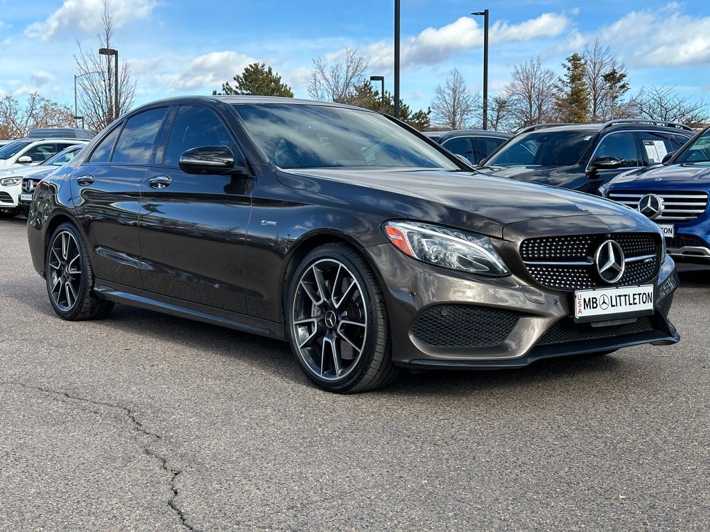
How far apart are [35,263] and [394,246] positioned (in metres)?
4.10

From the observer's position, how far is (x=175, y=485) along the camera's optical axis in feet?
11.5

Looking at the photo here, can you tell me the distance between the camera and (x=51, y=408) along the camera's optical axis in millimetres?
4598

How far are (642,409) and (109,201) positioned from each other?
3851 mm

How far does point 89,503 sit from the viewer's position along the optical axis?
3.32m

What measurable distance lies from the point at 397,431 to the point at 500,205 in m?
1.27

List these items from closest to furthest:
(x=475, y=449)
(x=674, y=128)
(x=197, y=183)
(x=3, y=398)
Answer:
(x=475, y=449) → (x=3, y=398) → (x=197, y=183) → (x=674, y=128)

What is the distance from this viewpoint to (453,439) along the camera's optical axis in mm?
4070

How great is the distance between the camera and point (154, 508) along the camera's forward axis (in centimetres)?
328

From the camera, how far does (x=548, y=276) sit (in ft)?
14.8

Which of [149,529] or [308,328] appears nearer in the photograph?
[149,529]

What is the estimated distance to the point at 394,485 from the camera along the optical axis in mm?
3506

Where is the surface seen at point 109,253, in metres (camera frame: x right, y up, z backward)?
(-1.71, 0.08, -6.55)

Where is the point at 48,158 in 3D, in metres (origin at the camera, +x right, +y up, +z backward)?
(-6.70, 2.34, -20.55)

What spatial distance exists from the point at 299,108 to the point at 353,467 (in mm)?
3036

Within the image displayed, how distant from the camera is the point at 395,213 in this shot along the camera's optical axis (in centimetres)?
456

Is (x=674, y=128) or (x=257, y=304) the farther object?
(x=674, y=128)

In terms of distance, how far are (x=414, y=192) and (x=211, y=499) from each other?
2010 mm

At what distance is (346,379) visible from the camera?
472 cm

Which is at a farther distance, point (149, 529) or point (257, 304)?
point (257, 304)

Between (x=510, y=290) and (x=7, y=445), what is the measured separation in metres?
2.33

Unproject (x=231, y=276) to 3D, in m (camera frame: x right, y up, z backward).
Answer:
(-0.71, -0.06, -5.39)

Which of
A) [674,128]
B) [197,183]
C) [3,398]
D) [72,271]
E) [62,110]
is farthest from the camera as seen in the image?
[62,110]
